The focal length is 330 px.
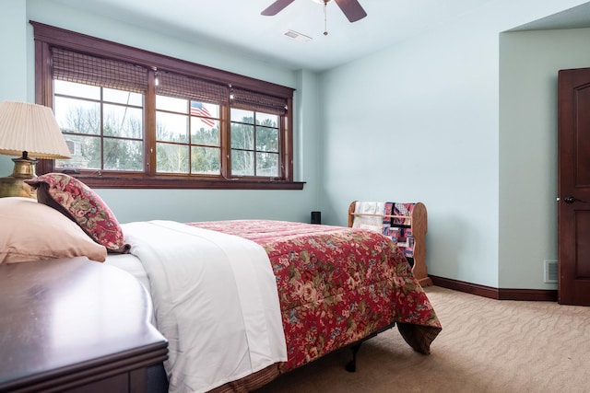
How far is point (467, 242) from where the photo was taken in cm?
323

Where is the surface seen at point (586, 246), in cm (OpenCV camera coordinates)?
(246, 42, 282)

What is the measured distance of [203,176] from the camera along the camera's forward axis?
3818mm

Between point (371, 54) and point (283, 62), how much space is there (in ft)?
3.64

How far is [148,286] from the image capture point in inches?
45.4

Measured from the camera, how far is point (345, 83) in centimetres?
439

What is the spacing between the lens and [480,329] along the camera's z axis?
7.50 ft

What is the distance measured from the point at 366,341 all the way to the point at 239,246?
1.22 metres

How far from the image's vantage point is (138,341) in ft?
1.27

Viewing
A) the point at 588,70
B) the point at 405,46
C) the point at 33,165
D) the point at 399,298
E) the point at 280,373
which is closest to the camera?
the point at 280,373

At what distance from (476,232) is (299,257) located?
2.39 m

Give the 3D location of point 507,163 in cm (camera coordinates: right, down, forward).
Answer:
(192, -30, 302)

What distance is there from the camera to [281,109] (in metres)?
4.57

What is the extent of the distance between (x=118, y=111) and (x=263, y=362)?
3060mm

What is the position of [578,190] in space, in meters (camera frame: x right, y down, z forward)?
(2.40, -0.05, 2.82)

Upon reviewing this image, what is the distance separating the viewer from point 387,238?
1952 millimetres

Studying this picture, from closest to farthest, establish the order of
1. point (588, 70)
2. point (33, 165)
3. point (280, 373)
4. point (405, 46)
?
point (280, 373) → point (33, 165) → point (588, 70) → point (405, 46)

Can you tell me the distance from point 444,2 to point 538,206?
2.01 m

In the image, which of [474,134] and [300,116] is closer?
[474,134]

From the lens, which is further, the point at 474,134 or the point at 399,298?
the point at 474,134

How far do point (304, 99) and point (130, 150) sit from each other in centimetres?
235

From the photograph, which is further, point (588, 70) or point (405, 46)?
point (405, 46)

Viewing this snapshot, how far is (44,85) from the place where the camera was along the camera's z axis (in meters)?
2.88
